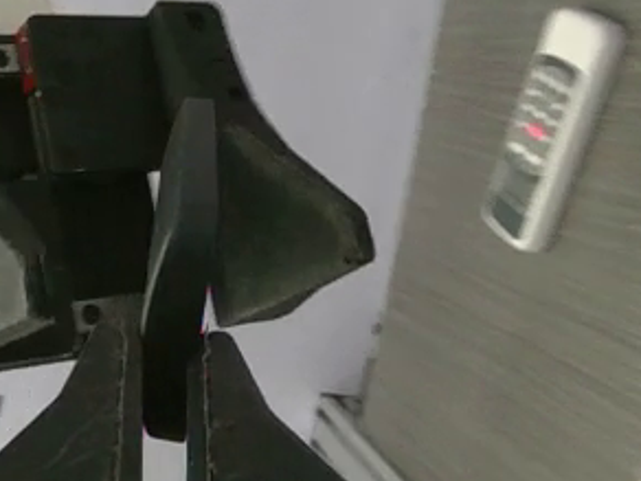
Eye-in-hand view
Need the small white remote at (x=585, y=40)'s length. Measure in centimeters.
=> 13.3cm
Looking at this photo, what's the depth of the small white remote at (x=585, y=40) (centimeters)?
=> 50.2cm
